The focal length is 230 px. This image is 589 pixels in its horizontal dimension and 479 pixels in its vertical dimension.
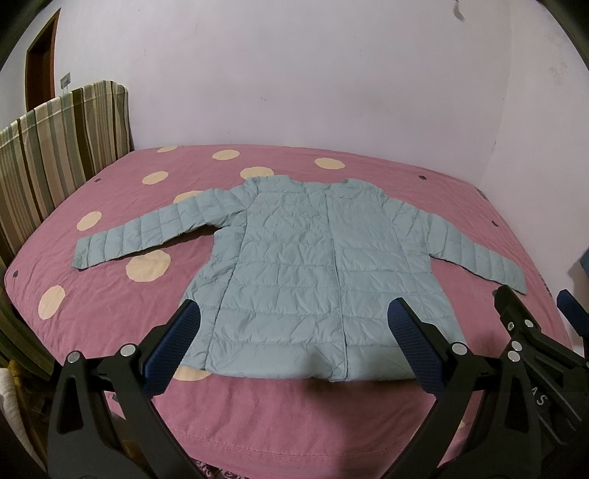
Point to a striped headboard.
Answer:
[59,147]

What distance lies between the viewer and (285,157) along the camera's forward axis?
81.4 centimetres

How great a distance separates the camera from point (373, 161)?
848 mm

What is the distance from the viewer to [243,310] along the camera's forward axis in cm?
33.2

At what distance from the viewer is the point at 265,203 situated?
0.54 m

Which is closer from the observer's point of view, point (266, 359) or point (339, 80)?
point (266, 359)

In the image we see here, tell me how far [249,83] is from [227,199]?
0.58 m

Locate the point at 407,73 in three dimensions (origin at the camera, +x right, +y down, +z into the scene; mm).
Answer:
(438, -639, 618)

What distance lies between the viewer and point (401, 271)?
0.41 m

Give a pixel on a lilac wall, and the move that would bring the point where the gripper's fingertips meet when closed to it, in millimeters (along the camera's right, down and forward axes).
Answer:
[294,81], offset (4, -648, 600)

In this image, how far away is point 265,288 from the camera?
36.6 cm

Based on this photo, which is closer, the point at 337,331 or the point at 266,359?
the point at 266,359

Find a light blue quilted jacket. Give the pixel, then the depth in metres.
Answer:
[294, 265], 0.408 metres

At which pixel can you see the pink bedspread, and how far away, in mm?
(257, 416), 219 mm

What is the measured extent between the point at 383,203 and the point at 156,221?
0.58 meters

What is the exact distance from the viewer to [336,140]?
866mm

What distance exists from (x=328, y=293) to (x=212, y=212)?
1.037ft

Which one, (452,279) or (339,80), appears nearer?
(452,279)

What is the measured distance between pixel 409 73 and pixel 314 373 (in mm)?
980

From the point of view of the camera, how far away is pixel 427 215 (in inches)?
20.88

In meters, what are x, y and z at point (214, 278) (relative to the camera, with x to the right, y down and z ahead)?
(-0.140, 0.068, 0.378)
